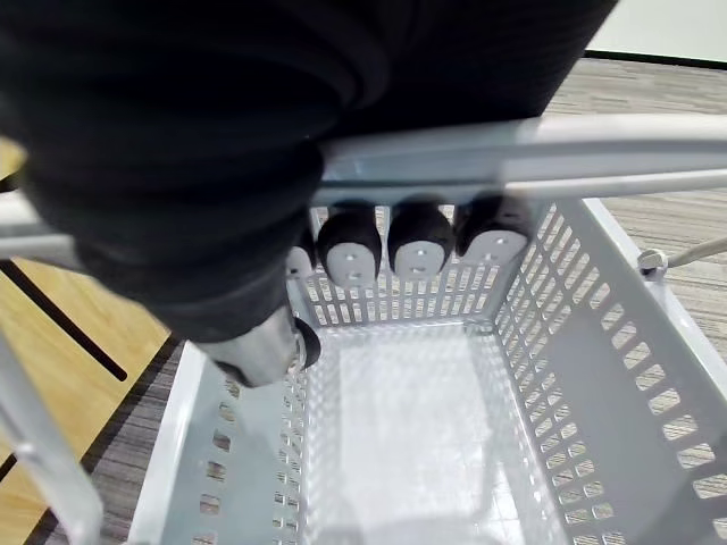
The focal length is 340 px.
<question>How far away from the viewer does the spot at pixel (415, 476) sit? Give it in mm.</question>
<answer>Its depth is about 323 millimetres.</answer>
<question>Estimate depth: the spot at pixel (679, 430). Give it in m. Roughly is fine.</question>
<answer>The camera is 0.19 metres from the spot at pixel (679, 430).</answer>
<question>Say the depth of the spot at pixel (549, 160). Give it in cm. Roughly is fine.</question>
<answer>I'd estimate 7 centimetres.</answer>
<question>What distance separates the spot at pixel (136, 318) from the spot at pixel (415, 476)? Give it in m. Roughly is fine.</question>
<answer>Somewhere around 0.65 metres.</answer>
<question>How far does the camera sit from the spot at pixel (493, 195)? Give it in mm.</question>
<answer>It's 83 millimetres away.</answer>
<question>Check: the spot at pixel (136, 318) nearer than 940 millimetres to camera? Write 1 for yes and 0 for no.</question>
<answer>1</answer>
